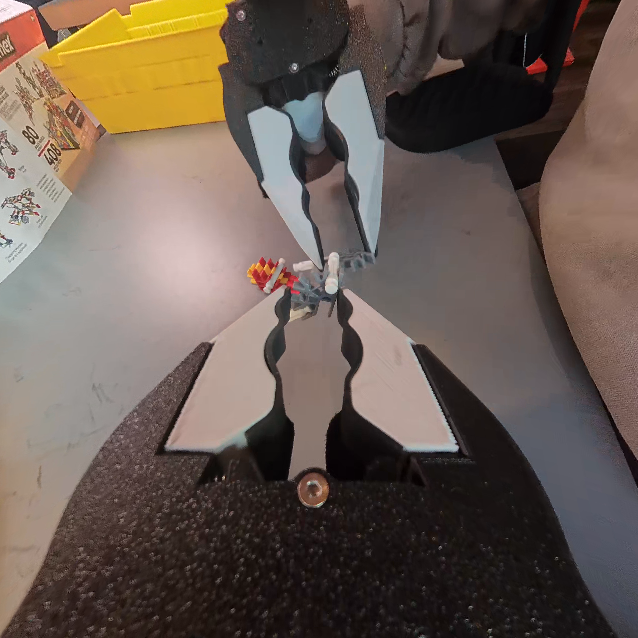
Work out how far the table at pixel [136, 223] is from the camera's viewpoint. Report lengths in centimetres. No need to be exact.
Answer:
It's 32 centimetres away.
Estimate the camera's range to the surface at [375, 92]. Report lengths in centimetres. No need to be exact.
Answer:
It's 15 centimetres away.
Who's closer to the camera, the surface at [65, 394] or the surface at [607, 137]?
Answer:
Looks like the surface at [607, 137].
